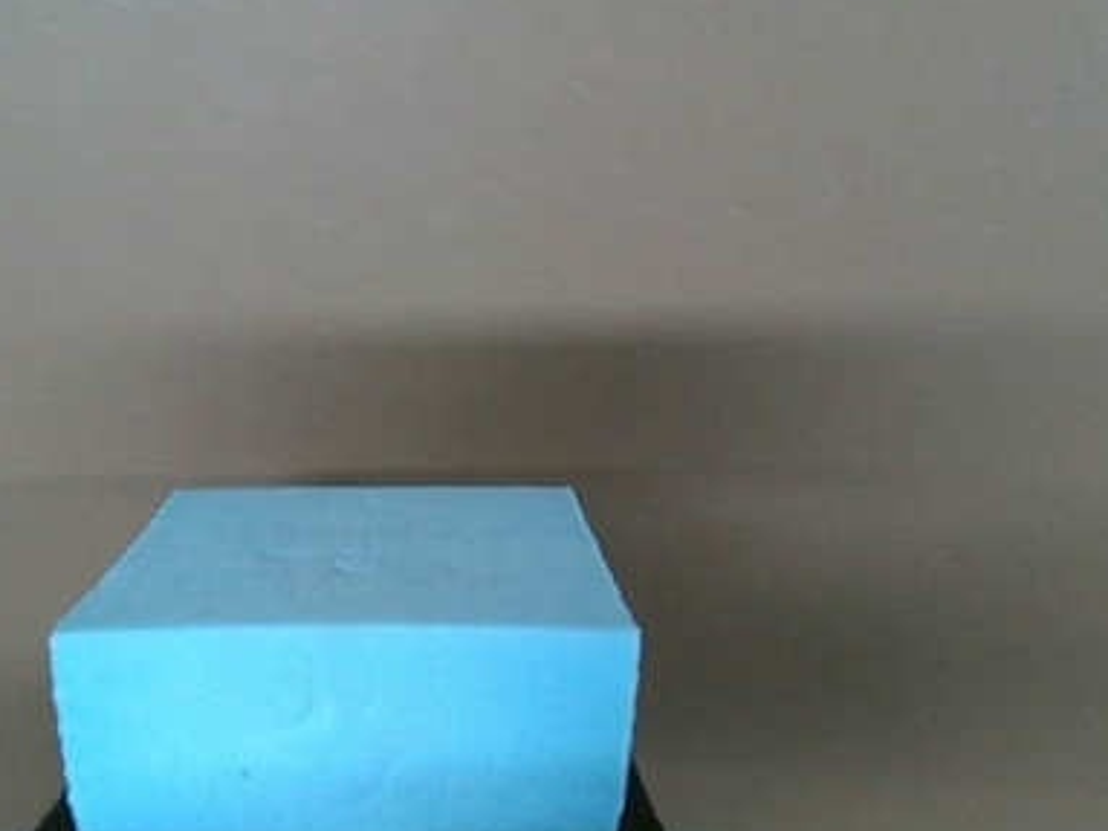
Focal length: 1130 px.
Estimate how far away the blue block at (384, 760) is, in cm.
12.0
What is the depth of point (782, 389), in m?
0.205
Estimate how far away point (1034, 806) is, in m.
0.221
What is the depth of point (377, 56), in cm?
19.5
